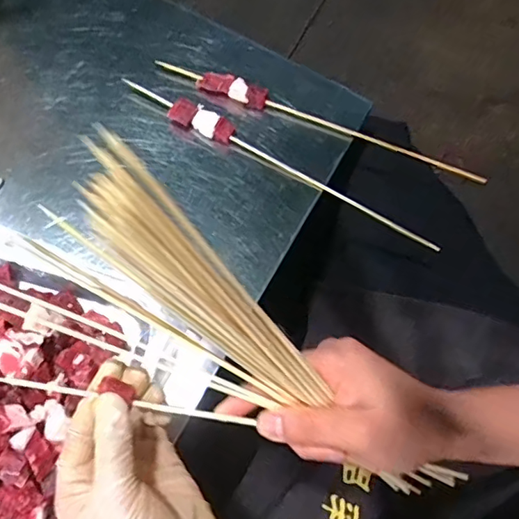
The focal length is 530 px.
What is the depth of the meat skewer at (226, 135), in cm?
43.5
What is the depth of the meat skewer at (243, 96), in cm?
45.2
